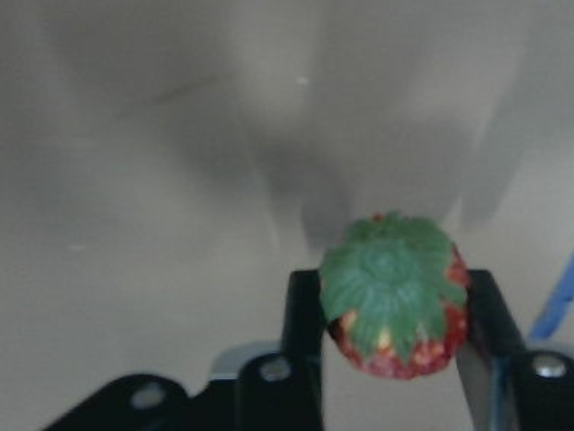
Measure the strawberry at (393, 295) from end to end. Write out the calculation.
Real span: about 3.4 cm
Endpoints: (393, 212), (393, 376)
Span in the image = 376 - 212 = 164 px
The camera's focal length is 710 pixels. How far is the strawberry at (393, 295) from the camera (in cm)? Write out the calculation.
Depth = focal length * real span / span in the image = 710 * 3.4 / 164 = 14.7 cm
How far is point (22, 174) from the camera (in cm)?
12.3
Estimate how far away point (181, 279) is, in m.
0.155
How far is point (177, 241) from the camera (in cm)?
14.5
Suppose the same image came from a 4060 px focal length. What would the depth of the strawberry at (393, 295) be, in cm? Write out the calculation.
Depth = focal length * real span / span in the image = 4060 * 3.4 / 164 = 84.2 cm
